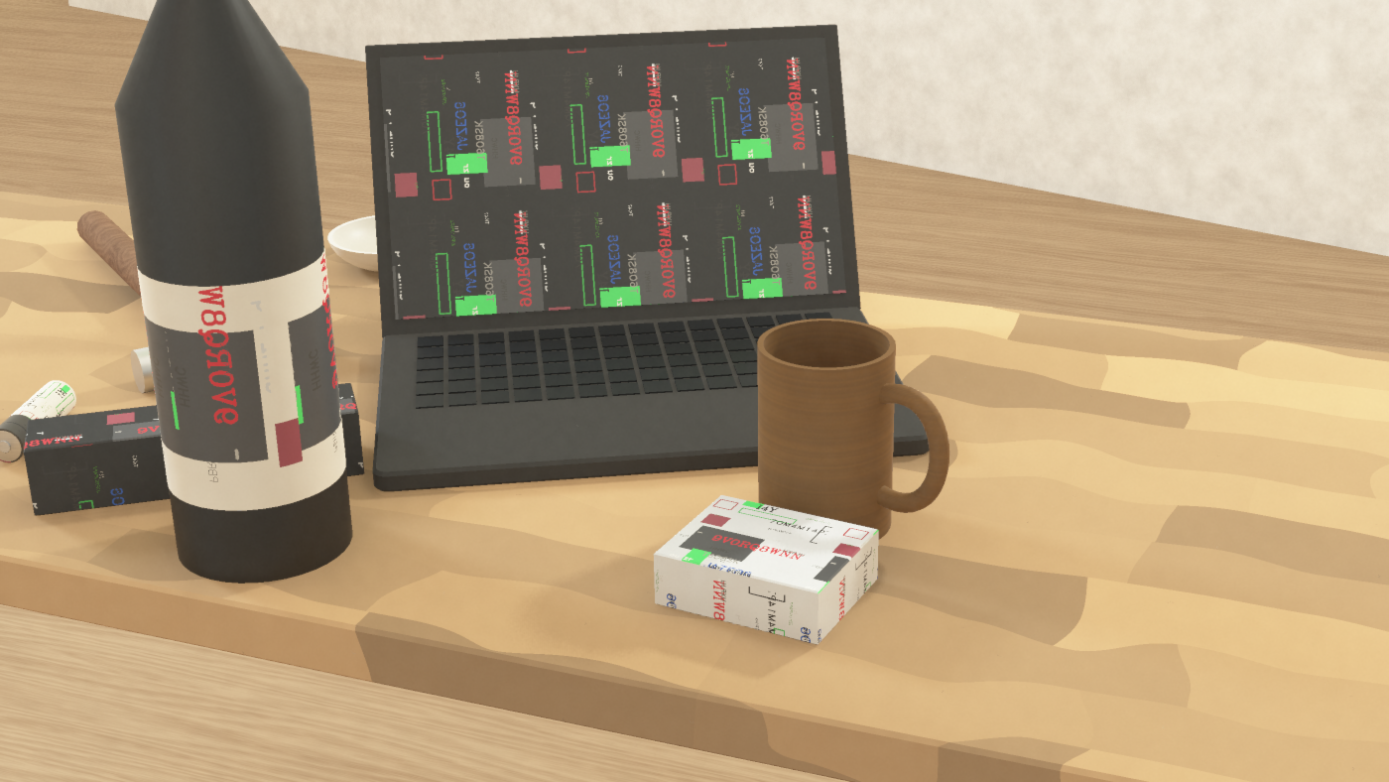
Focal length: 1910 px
- What's the camera depth reading for the box at [767, 568]?
- 88.5 centimetres
- I'm trying to tell which is farther from the camera, the mug at [838, 424] or the battery at [37, 407].
- the battery
- How far off is the laptop at [600, 247] from whoever took this picture?
- 122.7 centimetres
- Is the spot at [737, 581] set back farther from the camera than the spot at [416, 114]? (yes/no)
- no
